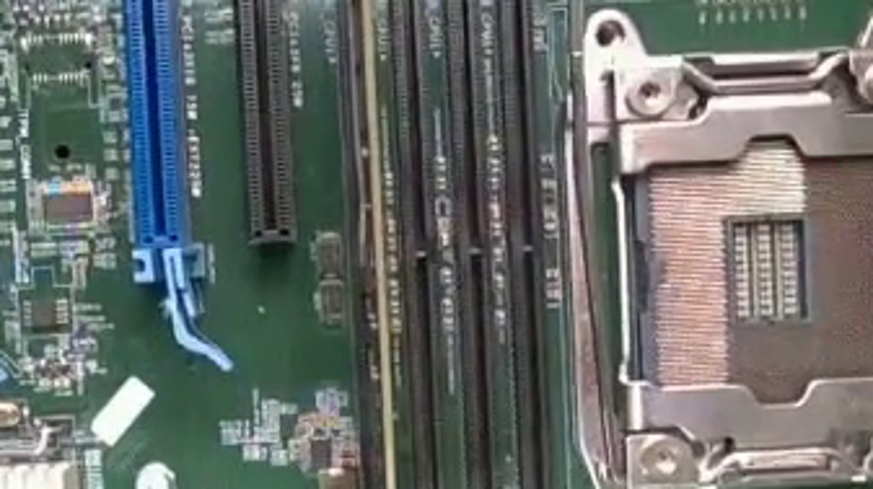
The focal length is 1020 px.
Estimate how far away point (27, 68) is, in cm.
19.8
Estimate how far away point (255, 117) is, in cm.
19.6
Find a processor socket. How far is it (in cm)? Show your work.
Position in the image: (768, 216)
Edges: (752, 56), (780, 487)
Span in the image = √((780 - 752)² + (487 - 56)²) = 432 px
True span ≈ 8.4 cm
Distance = focal length · true span / span in the image = 1020 · 8.4 / 432 = 19.8 cm
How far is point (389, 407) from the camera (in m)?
0.198
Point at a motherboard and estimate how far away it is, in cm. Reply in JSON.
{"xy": [514, 107], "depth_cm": 19.7}
